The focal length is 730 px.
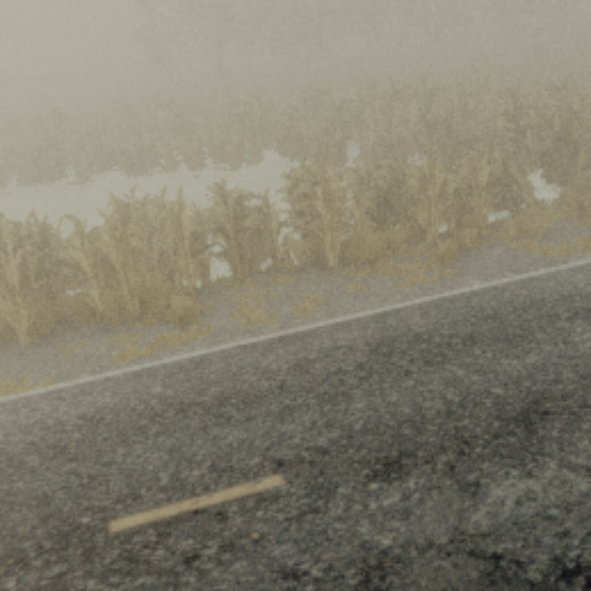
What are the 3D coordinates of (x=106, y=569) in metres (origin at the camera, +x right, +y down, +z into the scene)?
(-1.72, 2.49, 6.46)

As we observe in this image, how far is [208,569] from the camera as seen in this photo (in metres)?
6.31

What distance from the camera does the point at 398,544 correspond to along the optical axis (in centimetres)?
634

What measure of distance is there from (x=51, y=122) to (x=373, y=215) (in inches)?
669

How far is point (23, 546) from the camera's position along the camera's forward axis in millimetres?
6866

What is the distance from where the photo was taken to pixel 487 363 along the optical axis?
911 cm

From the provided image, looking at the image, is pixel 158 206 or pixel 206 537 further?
pixel 158 206

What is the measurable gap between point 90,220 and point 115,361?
1193 cm

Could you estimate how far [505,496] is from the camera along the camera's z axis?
6.76 meters

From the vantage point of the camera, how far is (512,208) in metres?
16.0

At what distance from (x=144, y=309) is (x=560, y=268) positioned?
6.99 metres

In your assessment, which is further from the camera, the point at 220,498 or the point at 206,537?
the point at 220,498

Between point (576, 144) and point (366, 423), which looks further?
point (576, 144)

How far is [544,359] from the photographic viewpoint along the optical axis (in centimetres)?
904

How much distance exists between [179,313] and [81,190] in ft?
48.6

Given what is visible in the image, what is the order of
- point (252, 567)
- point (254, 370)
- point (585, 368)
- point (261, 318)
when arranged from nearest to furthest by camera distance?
point (252, 567)
point (585, 368)
point (254, 370)
point (261, 318)

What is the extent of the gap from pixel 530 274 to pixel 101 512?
7.78m

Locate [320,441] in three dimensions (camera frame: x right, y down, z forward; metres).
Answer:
(0.27, 1.62, 7.94)

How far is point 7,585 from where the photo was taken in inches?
252

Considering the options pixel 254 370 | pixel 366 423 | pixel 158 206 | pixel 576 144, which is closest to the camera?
pixel 366 423
